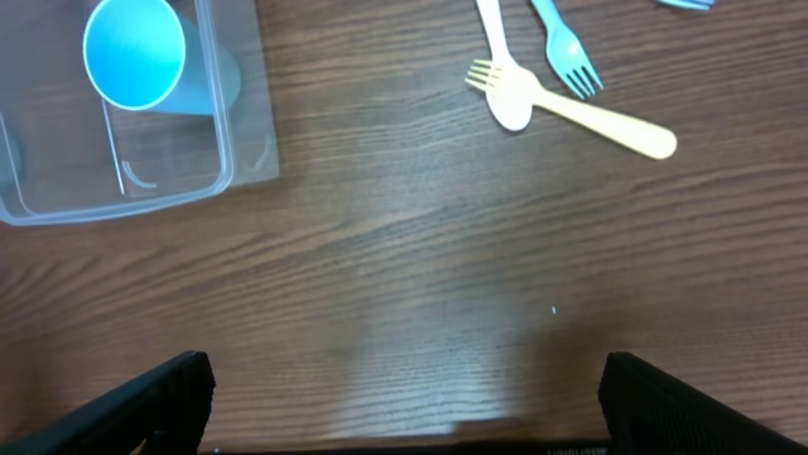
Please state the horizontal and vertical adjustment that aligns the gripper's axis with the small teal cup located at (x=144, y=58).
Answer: The gripper should go 188 millimeters to the left and 59 millimeters up.
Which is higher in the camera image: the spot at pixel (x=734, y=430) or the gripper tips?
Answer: The gripper tips are higher in the camera image.
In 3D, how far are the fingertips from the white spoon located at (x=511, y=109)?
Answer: It's 256 millimeters.
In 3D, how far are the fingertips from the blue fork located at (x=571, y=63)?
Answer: It's 283 millimeters.
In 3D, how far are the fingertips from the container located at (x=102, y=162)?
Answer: It's 409 millimeters.
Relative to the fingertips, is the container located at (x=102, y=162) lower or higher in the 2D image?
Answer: The container located at (x=102, y=162) is higher in the 2D image.
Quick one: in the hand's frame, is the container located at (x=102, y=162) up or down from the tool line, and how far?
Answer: The up/down offset of the container located at (x=102, y=162) from the tool axis, in gripper coordinates, is 33 millimeters down.
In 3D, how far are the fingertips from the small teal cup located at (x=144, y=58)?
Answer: It's 315 millimeters.
